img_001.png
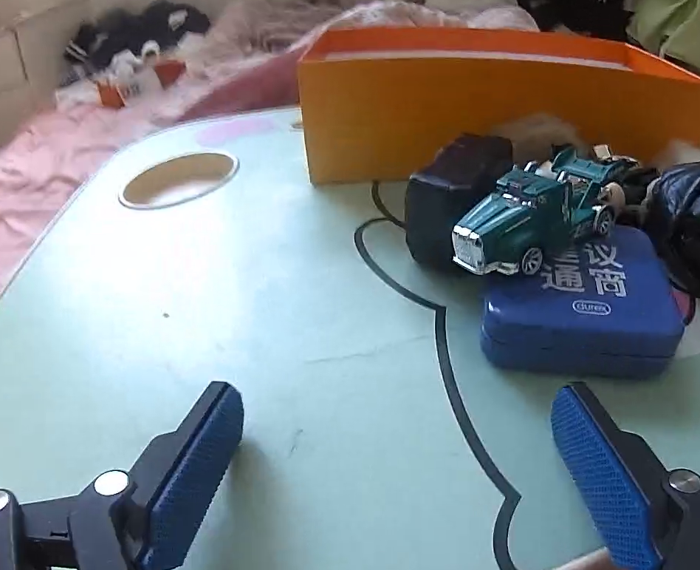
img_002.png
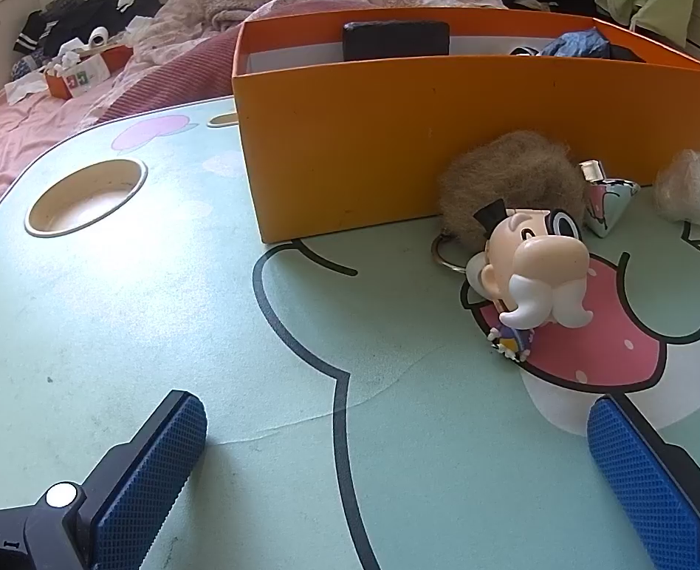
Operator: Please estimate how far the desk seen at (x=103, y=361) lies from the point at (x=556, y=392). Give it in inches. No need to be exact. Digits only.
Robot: 6
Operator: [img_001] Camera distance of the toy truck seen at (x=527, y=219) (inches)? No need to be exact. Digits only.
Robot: 5
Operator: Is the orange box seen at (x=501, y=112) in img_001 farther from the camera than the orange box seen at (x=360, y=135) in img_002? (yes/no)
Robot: Yes.
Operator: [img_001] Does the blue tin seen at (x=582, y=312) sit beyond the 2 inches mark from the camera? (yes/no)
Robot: Yes.
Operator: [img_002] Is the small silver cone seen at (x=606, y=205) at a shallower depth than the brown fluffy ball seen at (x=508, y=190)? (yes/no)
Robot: No.
